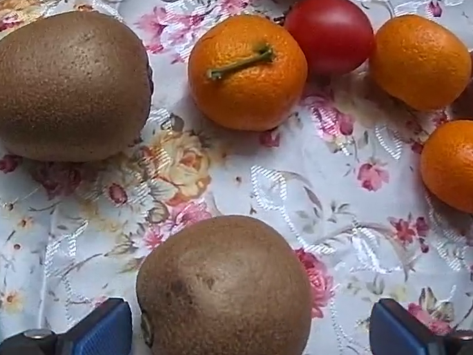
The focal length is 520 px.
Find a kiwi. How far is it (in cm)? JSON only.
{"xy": [224, 293], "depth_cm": 12.7}
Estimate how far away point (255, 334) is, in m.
0.13
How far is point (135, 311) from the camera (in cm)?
17.0
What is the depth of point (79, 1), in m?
0.20
